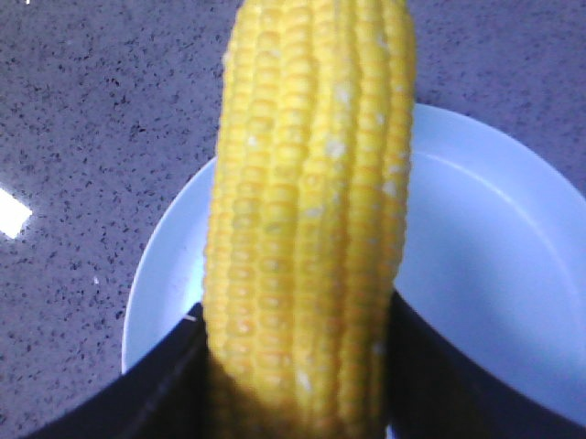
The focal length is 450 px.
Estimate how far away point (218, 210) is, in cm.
9.5
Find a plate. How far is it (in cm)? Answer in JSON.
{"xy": [493, 270], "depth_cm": 18.0}
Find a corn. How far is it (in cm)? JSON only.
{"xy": [306, 237], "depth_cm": 8.5}
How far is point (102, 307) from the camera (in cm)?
20.4
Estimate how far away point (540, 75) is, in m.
0.202
